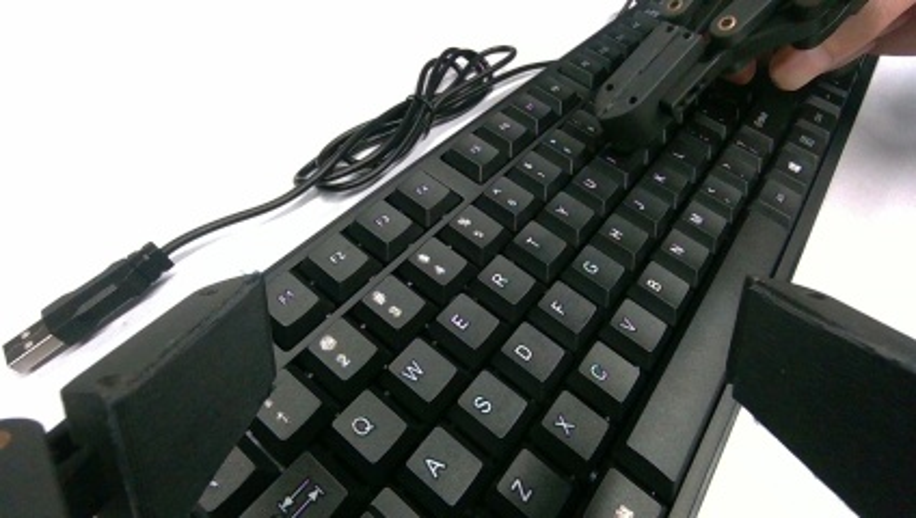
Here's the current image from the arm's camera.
Give me the width of the USB plug near column 78, row 314, please. (Unit: millimeters)
13 mm

What is the distance between the camera and the keyboard?
(A) 31 mm
(B) 15 mm
(C) 137 mm
(D) 65 mm
C

How far off is the USB plug near column 78, row 314 from whoever took this picture?
(A) 600 mm
(B) 131 mm
(C) 280 mm
B

Any idea how far the keyboard near column 504, row 307 is from the USB plug near column 78, row 314?
(A) 121 mm
(B) 203 mm
A

